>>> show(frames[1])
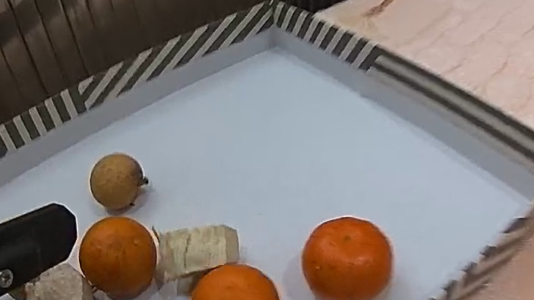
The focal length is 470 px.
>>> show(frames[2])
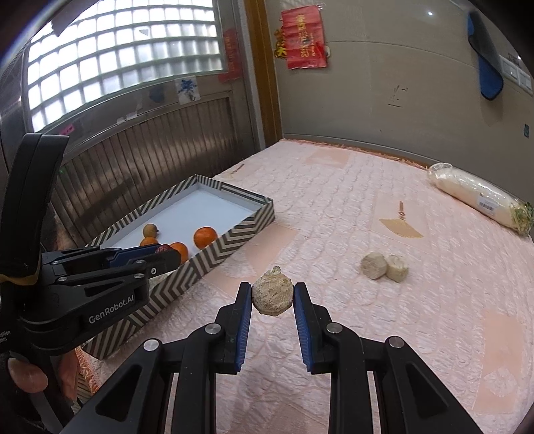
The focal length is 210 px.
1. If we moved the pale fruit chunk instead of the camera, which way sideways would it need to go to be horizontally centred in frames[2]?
Left
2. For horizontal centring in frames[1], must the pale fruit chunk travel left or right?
Right
